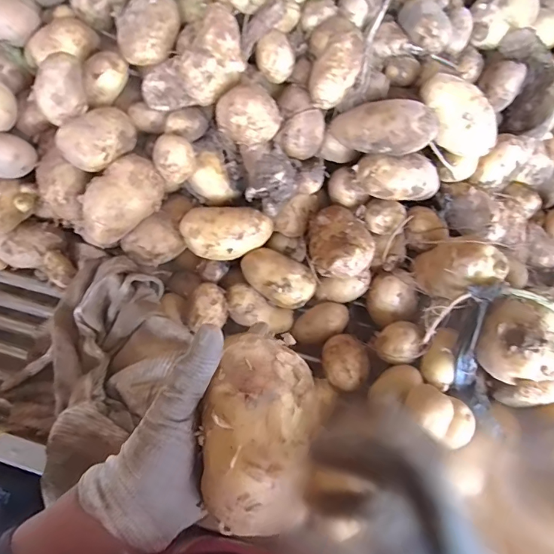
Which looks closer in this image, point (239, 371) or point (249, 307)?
point (239, 371)

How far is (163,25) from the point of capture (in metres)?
0.451

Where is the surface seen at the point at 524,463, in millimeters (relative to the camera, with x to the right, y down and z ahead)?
(252, 190, 423)

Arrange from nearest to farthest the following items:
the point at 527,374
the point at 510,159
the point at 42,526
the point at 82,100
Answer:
1. the point at 42,526
2. the point at 527,374
3. the point at 82,100
4. the point at 510,159

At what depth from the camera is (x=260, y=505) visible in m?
0.248

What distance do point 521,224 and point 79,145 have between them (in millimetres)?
526

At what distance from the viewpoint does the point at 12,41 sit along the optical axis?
1.534ft

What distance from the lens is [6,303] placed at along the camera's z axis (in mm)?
591

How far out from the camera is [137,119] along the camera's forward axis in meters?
0.483

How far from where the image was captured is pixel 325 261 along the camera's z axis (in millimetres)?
448

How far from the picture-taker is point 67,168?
0.461 m

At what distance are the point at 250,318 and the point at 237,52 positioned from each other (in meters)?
0.295

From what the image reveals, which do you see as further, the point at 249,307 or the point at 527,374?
the point at 249,307

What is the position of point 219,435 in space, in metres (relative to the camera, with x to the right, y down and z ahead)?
(-0.035, 0.099, 0.258)

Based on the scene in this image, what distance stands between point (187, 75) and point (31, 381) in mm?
392

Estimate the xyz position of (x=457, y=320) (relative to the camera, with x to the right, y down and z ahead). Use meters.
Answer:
(0.205, 0.050, 0.473)

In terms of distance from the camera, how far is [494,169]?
0.504m

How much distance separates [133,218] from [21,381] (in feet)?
0.771

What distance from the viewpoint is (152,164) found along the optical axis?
47.1 centimetres

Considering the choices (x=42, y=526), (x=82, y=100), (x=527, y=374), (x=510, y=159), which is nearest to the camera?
(x=42, y=526)

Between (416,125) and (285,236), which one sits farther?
(285,236)

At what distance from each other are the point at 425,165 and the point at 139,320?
1.186 ft

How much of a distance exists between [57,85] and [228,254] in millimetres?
246
